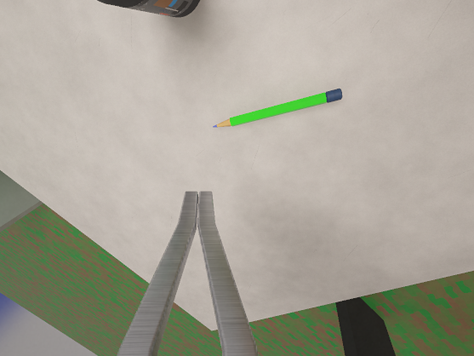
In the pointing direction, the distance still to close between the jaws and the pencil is 8.6 cm.
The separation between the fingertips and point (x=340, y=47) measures 16.7 cm.
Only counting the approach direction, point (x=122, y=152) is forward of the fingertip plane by 13.7 cm.
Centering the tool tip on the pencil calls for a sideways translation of 7.8 cm right.
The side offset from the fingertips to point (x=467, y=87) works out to 21.1 cm right.
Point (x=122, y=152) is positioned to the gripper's left.
